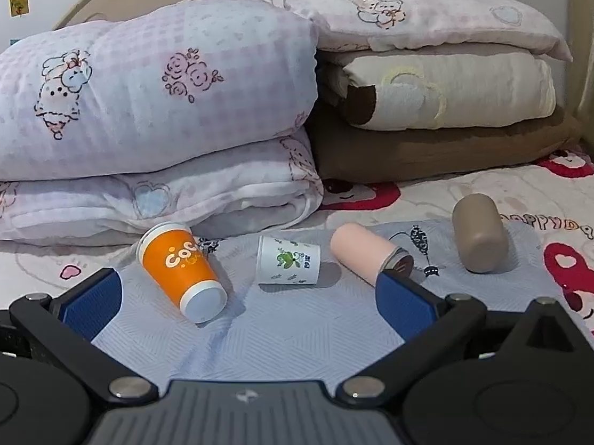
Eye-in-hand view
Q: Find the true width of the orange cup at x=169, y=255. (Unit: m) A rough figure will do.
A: 0.07 m
